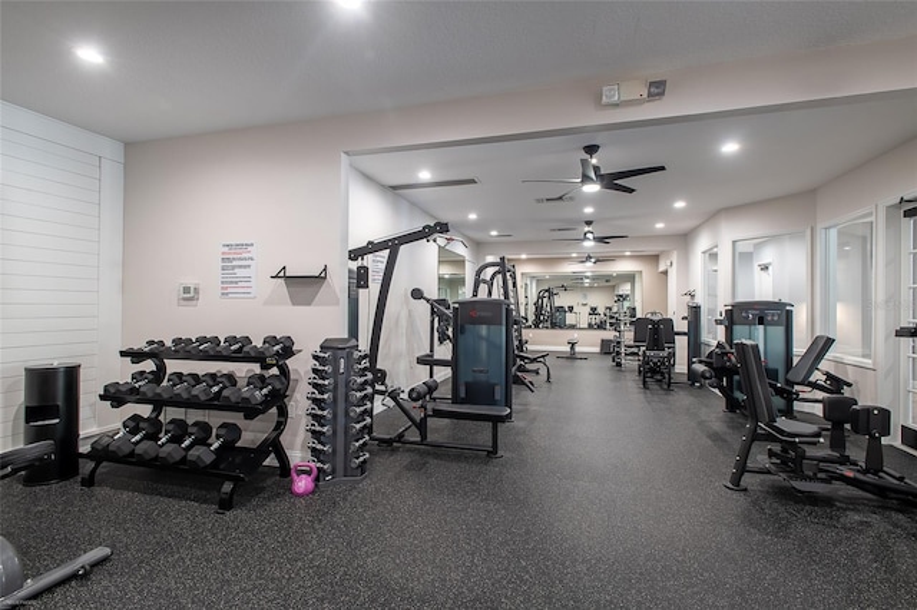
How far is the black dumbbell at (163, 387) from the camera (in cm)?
284.4
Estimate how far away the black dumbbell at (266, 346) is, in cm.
289.6
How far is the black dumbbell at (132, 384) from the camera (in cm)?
290.0
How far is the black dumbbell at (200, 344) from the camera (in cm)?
300.0
